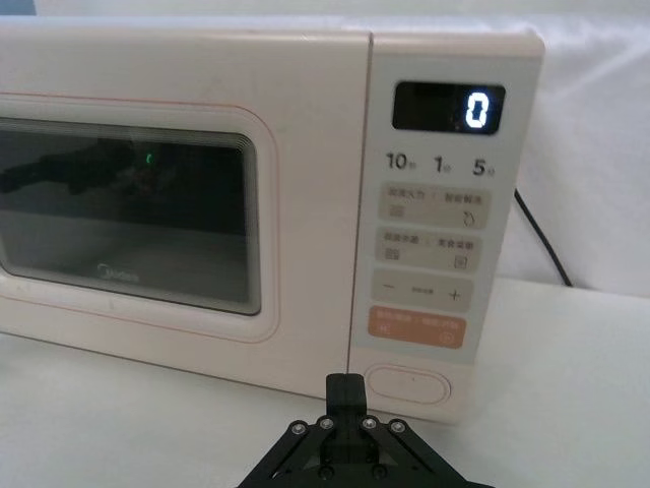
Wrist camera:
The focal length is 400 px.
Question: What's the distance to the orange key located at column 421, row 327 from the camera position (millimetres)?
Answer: 249 millimetres.

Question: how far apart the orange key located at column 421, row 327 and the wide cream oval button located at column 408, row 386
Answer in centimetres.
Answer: 4.8 centimetres.

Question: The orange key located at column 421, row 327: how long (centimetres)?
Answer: 5.8 centimetres.

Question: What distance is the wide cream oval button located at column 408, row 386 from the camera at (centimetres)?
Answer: 26.8 centimetres.

